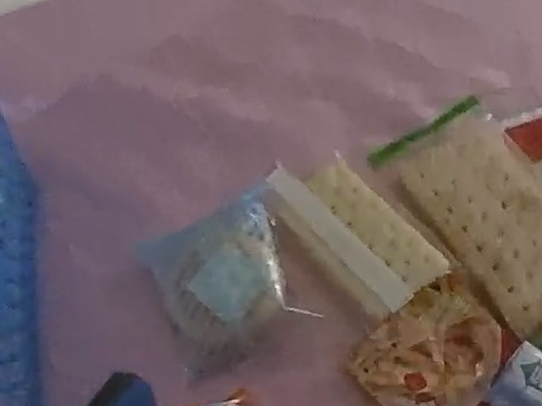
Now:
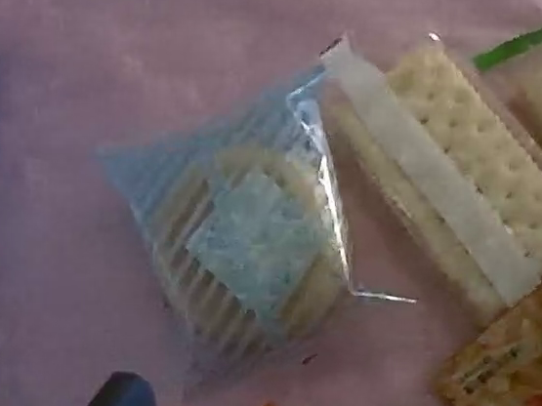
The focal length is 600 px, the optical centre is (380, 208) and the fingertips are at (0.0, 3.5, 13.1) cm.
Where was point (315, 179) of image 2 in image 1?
[262, 245]
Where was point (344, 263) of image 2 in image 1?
[278, 292]
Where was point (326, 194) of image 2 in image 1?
[268, 253]
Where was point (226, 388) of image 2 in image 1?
[213, 377]
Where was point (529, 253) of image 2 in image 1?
[405, 279]
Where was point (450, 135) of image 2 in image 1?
[350, 214]
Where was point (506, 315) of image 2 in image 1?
[388, 321]
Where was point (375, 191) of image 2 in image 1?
[304, 251]
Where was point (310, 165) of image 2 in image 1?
[258, 237]
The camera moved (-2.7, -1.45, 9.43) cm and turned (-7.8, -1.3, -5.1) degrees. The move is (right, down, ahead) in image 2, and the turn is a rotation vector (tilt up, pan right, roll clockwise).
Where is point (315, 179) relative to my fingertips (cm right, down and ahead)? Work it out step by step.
In image 1: (262, 245)
Lens distortion: too large to triangulate
Depth: about 15.6 cm
Right of the camera = (x - centre x) * depth / focal length = (315 - 380) * 15.6 / 600 = -1.7 cm
Down from the camera = (y - centre y) * depth / focal length = (179 - 208) * 15.6 / 600 = -0.8 cm
From the fingertips = (right, down, depth) - fingertips = (-1.7, -0.8, 15.6) - (0.0, 3.5, 13.1) = (-1.7, -4.3, 2.5) cm
Would the fingertips close on that exact spot? no
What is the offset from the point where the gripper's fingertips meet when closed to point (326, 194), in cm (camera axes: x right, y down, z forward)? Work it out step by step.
In image 1: (268, 253)
Lens distortion: small
With the camera's turn undone = (268, 253) rotated by (7.8, 1.3, 5.1) degrees = (282, 162)
Disparity in x = 282 - 326 = -44 px
Pixels from centre = 282 - 380 = -98 px
Depth = (focal length * move right - pixels from centre * move ahead) / disparity = (600 * (-2.7) - (-98) * 9.43) / (-44) = (-1620 - (-924.14)) / (-44) = -695.86 / (-44) = 15.8 cm
Right of the camera = (x - centre x) * depth / focal length = (326 - 380) * 15.8 / 600 = -1.4 cm
Down from the camera = (y - centre y) * depth / focal length = (194 - 208) * 15.8 / 600 = -0.4 cm
From the fingertips = (right, down, depth) - fingertips = (-1.4, -0.4, 15.8) - (0.0, 3.5, 13.1) = (-1.4, -3.9, 2.7) cm
Would the fingertips close on that exact spot? no
